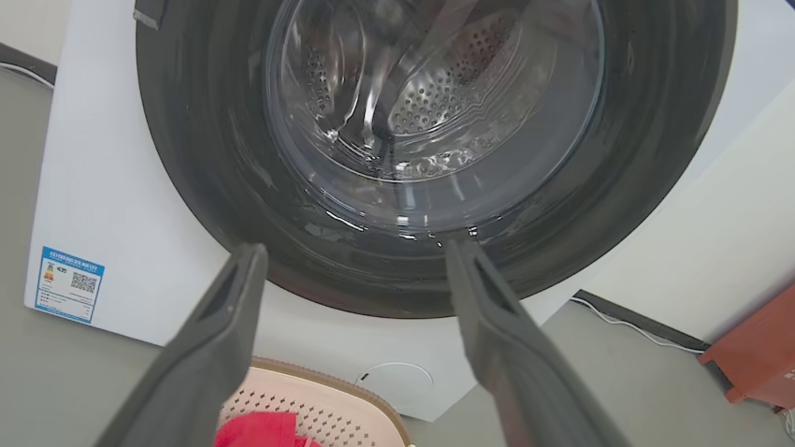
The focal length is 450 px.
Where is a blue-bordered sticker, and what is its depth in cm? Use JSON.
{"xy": [71, 277], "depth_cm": 51.1}
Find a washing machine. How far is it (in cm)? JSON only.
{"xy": [404, 57], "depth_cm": 41.0}
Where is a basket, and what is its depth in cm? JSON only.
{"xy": [350, 422], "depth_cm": 53.1}
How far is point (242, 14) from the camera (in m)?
0.358
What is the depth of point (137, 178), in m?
0.442
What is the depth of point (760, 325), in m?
1.150
